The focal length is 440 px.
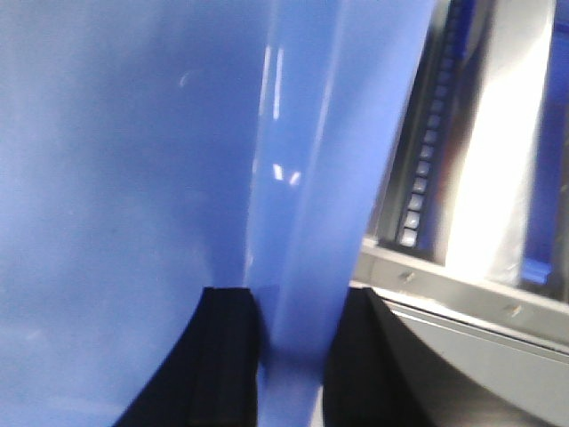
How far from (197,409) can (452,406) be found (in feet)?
0.125

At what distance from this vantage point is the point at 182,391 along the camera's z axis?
0.238 ft

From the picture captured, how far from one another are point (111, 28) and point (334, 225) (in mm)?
168

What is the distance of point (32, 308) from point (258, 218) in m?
0.100

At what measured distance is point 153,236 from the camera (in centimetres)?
18.8

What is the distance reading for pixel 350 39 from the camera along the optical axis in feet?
0.317

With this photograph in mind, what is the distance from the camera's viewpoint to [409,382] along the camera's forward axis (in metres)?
0.071

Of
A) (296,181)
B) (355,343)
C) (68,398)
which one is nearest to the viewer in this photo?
(355,343)

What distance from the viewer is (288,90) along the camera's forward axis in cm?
17.8

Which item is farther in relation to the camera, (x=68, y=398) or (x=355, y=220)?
(x=68, y=398)

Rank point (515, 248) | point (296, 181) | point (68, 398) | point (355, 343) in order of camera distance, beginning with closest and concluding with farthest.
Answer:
point (355, 343), point (296, 181), point (68, 398), point (515, 248)

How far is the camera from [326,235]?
93 millimetres

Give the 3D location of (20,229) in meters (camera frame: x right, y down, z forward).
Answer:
(-0.111, 0.013, 0.188)

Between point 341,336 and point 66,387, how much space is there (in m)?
0.143

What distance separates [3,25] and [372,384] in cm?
20.3

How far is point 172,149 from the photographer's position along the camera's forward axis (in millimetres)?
196

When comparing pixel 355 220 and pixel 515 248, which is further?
pixel 515 248

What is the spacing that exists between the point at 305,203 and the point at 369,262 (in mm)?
176

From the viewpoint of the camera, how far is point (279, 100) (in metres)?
0.186

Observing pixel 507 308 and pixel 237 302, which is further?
pixel 507 308

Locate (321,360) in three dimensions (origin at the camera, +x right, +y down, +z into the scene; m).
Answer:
(0.008, 0.035, 0.095)

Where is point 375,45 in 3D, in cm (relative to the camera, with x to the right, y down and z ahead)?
(2.0, -3.4, 9.8)

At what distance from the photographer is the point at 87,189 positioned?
0.635 feet
